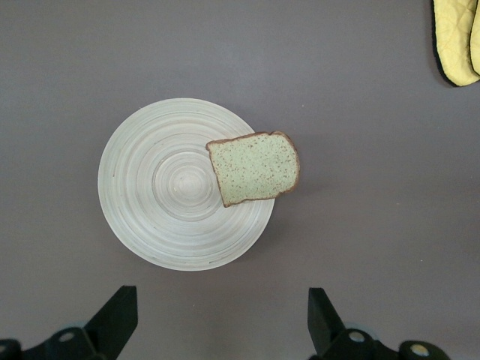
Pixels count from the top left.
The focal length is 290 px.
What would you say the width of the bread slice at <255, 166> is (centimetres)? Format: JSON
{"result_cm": 13.9}
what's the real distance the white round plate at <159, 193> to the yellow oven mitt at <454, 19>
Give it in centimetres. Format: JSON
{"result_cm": 57.2}
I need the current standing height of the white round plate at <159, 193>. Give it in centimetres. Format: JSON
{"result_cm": 3.3}
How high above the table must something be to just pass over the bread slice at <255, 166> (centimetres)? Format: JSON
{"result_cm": 7.0}
